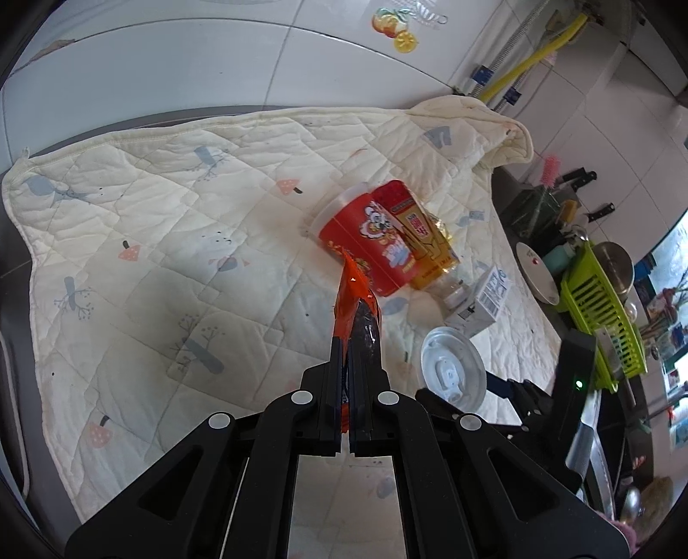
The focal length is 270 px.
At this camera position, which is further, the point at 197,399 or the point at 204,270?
the point at 204,270

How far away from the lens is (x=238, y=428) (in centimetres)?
6.9

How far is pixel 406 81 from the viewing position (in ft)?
1.096

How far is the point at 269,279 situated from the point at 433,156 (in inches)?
12.28

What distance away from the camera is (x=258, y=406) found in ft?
0.639

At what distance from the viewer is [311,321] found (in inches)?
10.27

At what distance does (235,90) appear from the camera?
0.223 meters

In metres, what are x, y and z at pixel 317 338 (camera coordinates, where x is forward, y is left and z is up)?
(0.254, 0.028, -0.059)

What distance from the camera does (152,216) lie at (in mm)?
228

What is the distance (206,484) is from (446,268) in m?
0.313

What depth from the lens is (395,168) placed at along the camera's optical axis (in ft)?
1.264

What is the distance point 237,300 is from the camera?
0.240 m

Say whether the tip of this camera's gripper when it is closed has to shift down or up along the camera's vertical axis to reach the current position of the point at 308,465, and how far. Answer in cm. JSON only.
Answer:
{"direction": "down", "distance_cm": 12.2}

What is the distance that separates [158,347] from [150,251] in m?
0.106

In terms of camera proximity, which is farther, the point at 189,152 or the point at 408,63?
the point at 408,63

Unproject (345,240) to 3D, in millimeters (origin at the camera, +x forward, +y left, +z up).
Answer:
(278, 1, 40)

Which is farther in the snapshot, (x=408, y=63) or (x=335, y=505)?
(x=408, y=63)

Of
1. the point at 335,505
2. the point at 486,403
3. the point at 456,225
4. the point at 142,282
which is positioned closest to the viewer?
the point at 335,505

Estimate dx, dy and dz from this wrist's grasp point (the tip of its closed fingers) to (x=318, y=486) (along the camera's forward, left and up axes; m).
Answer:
(0.041, 0.023, -0.140)

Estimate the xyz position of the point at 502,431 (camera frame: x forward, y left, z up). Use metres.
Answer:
(0.155, -0.122, -0.120)

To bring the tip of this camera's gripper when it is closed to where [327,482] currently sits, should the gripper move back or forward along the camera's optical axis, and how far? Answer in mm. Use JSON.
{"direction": "forward", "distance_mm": 46}

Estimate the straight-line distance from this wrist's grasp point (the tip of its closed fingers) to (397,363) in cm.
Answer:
16.2

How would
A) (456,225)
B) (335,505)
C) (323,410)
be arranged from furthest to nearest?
(456,225), (335,505), (323,410)

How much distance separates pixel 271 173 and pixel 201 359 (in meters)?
0.231

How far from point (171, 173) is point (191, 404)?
0.231 m

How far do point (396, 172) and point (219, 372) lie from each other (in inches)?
14.19

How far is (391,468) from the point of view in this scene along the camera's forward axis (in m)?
0.201
